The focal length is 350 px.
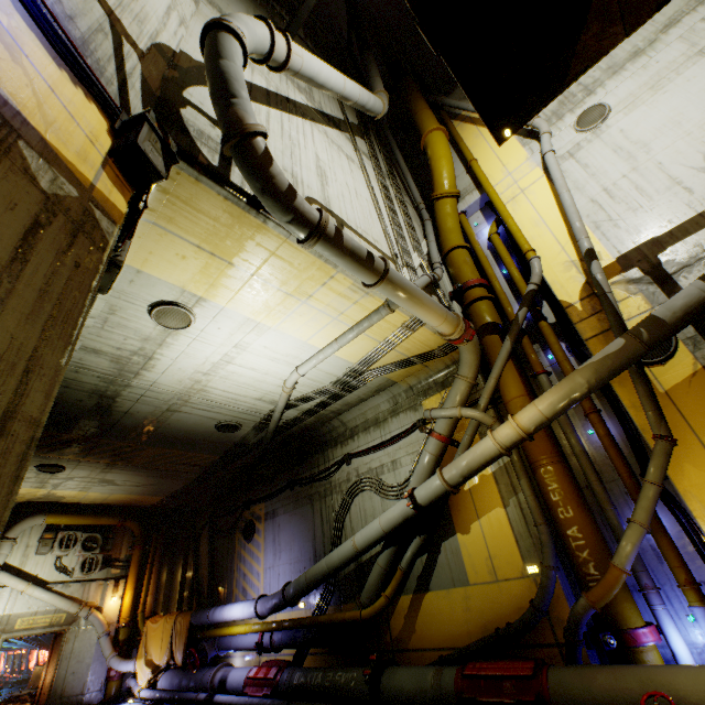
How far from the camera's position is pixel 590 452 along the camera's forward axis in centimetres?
733

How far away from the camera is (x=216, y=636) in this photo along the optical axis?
11.7 m

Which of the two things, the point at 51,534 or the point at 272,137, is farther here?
the point at 51,534

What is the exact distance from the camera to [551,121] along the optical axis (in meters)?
10.2

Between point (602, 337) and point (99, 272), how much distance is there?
871 centimetres

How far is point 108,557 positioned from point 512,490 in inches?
711

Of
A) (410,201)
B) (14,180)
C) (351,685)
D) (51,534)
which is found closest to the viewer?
(14,180)

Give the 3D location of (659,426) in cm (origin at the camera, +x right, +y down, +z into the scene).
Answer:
(526, 127, 604)

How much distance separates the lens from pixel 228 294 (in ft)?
22.4

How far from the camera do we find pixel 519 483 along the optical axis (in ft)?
24.5

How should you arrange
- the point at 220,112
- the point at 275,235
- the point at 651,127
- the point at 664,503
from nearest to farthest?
the point at 220,112, the point at 275,235, the point at 664,503, the point at 651,127

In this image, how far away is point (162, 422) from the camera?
10.8 m

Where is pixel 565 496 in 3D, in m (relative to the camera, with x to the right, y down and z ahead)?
(4.12, 2.78, 6.81)

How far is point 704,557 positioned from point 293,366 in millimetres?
8539

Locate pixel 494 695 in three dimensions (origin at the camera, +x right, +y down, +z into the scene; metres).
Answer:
(2.27, 5.51, 5.66)

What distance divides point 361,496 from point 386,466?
1245 millimetres

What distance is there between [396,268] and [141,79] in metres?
5.55

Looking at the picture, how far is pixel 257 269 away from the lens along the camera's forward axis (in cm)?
640

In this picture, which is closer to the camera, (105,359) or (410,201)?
(105,359)

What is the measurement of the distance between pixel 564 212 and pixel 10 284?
10.7 m

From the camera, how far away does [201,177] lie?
4949 mm

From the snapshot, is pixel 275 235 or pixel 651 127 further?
pixel 651 127

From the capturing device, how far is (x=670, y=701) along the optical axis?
4145mm
